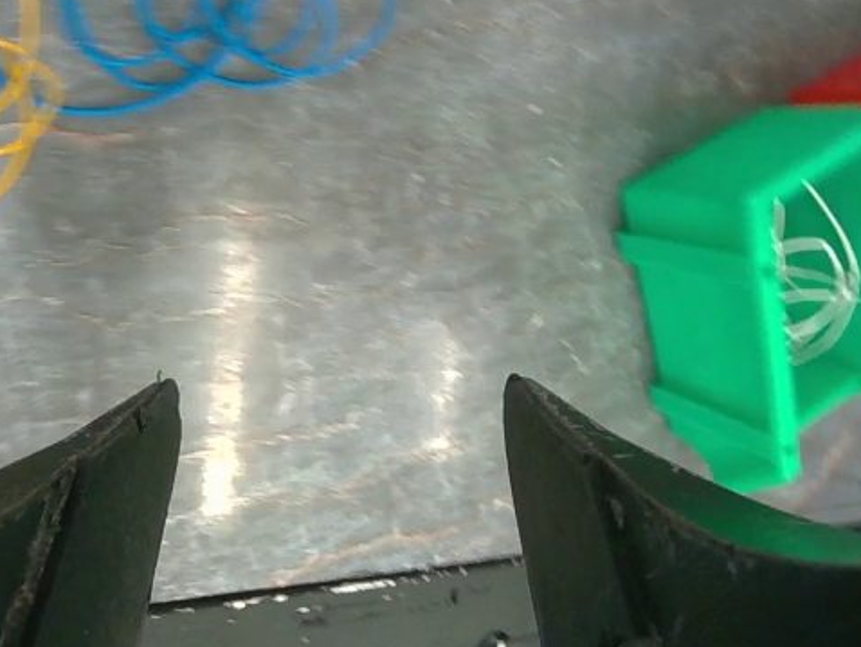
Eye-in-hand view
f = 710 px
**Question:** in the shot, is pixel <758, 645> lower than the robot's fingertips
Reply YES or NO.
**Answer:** YES

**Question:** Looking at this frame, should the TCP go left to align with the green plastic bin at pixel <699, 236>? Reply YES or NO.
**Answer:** NO

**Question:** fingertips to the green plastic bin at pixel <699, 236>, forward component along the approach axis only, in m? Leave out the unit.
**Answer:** 0.133

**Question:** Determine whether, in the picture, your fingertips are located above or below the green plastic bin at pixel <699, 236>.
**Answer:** below

